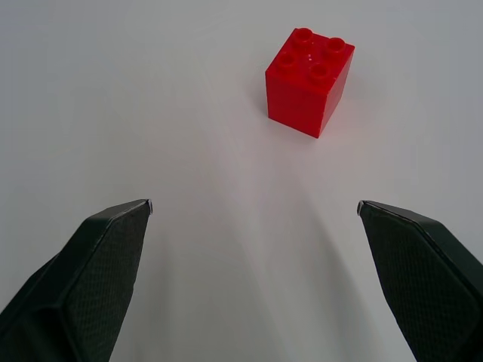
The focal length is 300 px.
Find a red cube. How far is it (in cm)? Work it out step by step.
Position in the image: (309, 71)
Endpoints: (285, 124), (324, 36)
Size in the image = √((324 − 285)² + (124 − 36)²) = 96 px
Real size ≈ 4.6 cm
Distance from the camera = focal length × real size ÷ size in the image = 300 × 4.6 ÷ 96 = 14.4 cm
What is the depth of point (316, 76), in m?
0.13
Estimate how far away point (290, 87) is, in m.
0.14
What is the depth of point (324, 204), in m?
0.14
